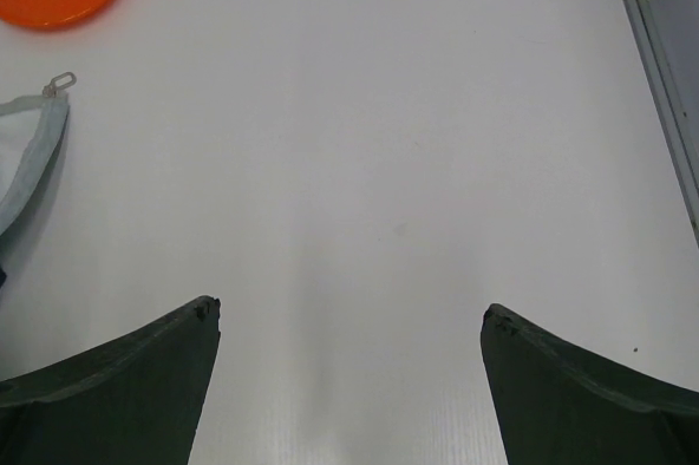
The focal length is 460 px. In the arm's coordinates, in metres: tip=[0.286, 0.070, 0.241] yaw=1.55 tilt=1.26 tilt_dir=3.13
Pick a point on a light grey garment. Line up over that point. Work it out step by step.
Light grey garment: at (14, 149)
Going straight down, the gripper lands at: (360, 388)
Gap right in the image ≈ -0.319 m
Gap up in the image ≈ 0.209 m
Image right, in the arm's axes = (cos(yaw), sin(yaw)) = (cos(1.55), sin(1.55)) = (0.021, 1.000)
Image up, in the arm's axes = (-sin(yaw), cos(yaw)) = (-1.000, 0.021)
Move = gap right · image right + gap up · image up = -0.319 · (0.021, 1.000) + 0.209 · (-1.000, 0.021) = (-0.216, -0.315) m
Target = tip + move = (0.286, 0.070) + (-0.216, -0.315) = (0.070, -0.245) m
Distance to move = √((-0.216)² + (-0.315)²) = 0.382 m
Lined up before moving (within 0.02 m)? 0.382 ≥ 0.02, so no
